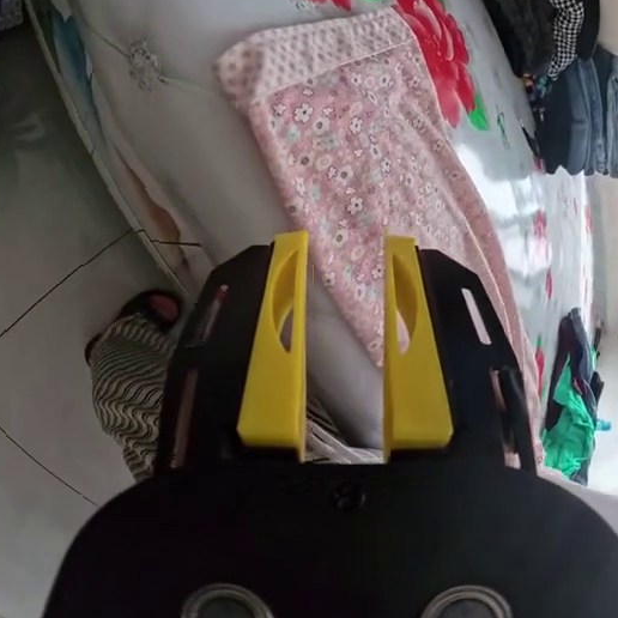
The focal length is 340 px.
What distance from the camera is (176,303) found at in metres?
0.89

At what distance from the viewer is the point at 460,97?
1.101 feet

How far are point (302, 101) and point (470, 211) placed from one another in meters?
0.24

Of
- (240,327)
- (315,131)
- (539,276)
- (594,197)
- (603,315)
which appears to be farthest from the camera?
(603,315)

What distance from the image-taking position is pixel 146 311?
827 millimetres

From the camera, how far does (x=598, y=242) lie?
163.5 centimetres

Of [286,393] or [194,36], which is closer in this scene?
[286,393]

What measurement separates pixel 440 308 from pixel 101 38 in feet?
0.85

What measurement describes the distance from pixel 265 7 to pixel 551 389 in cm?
107.8

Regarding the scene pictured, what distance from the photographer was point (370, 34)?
8.19 inches

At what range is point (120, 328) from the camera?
787 millimetres

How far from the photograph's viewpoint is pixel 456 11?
0.32 m

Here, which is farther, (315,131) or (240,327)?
(315,131)

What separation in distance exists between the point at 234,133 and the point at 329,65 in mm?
87

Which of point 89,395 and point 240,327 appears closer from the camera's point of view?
point 240,327

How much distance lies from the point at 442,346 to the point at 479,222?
1.088ft

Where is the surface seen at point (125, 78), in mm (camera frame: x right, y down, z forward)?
(-127, -140, 170)

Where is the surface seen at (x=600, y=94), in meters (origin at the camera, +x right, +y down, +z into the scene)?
(0.623, -0.431, 0.443)

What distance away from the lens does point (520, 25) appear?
0.39 meters

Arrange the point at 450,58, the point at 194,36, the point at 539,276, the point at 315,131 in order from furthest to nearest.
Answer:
the point at 539,276
the point at 450,58
the point at 315,131
the point at 194,36

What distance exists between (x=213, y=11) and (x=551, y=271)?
0.89 metres

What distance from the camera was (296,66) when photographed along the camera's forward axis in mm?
175

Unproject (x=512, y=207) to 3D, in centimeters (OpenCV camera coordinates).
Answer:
(33.7, -15.8, 47.8)
